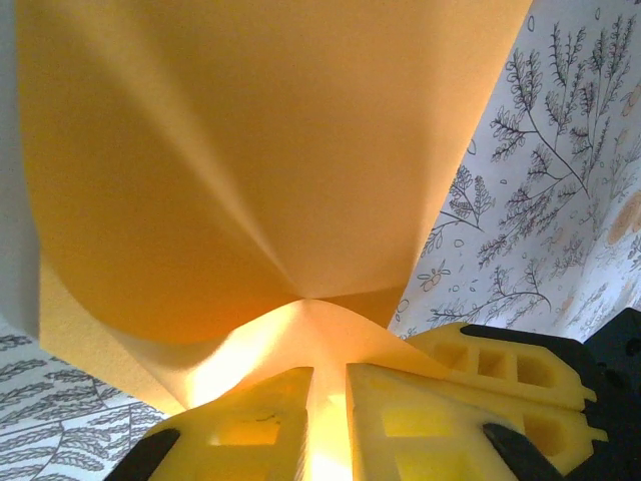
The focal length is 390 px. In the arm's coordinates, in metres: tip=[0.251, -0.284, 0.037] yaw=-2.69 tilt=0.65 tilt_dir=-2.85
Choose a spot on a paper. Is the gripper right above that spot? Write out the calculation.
Paper: at (250, 180)
Going straight down, the gripper lands at: (293, 343)
Offset right in the picture: about -0.005 m
Offset up in the picture: about 0.047 m
Picture right, in the arm's axes = (cos(yaw), sin(yaw)) = (cos(-2.69), sin(-2.69)) = (-0.900, -0.436)
Picture up, in the arm's axes = (-sin(yaw), cos(yaw)) = (0.436, -0.900)
Move = offset right * picture right + offset up * picture up = -0.005 * (-0.900, -0.436) + 0.047 * (0.436, -0.900) = (0.025, -0.040) m
Goal = tip + move = (0.251, -0.284) + (0.025, -0.040) = (0.276, -0.324) m
Distance to move = sqrt(0.025^2 + (-0.040)^2) = 0.047 m
Lined up (within 0.02 m)? 0.047 >= 0.02, so no
